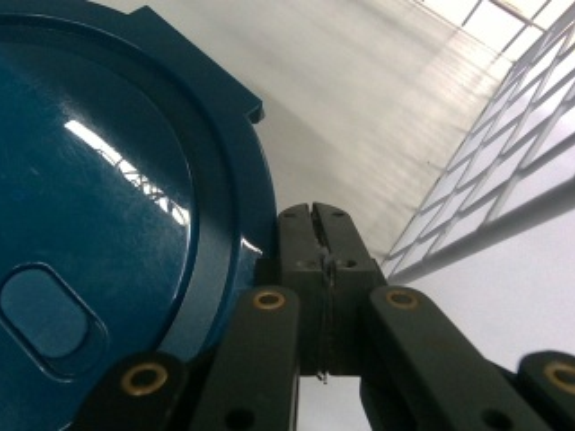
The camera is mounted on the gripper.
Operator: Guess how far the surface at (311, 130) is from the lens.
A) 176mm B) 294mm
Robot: A)
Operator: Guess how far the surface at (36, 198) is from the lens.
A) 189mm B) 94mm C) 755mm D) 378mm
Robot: B)
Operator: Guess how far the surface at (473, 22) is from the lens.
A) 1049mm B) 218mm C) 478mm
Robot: B)
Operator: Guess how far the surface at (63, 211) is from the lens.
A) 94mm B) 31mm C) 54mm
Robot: A)
